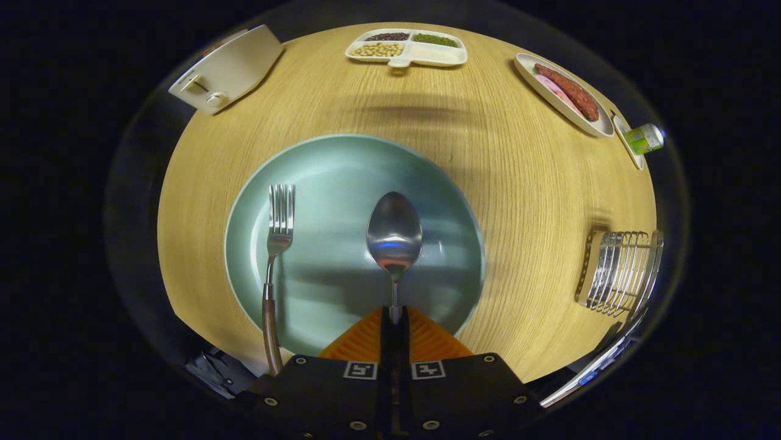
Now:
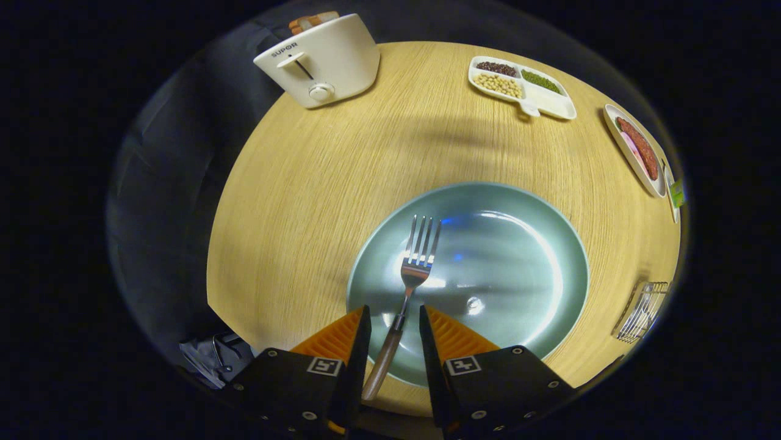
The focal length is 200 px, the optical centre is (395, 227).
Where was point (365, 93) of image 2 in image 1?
[256, 89]
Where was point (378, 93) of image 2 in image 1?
[266, 86]
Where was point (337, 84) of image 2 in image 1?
[229, 89]
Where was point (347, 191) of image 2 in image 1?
[233, 178]
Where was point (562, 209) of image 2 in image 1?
[440, 151]
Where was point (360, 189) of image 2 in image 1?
[241, 174]
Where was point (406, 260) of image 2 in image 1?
[272, 229]
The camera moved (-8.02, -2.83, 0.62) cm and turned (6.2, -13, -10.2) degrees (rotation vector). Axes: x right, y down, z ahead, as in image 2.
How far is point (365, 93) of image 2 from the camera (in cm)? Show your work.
Match in image 1: (256, 89)
Lens distortion: too large to triangulate
Depth by eye ≈ 23.2 cm
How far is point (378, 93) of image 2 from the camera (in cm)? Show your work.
Match in image 1: (266, 86)
Lens distortion: too large to triangulate
Depth by eye ≈ 22.6 cm
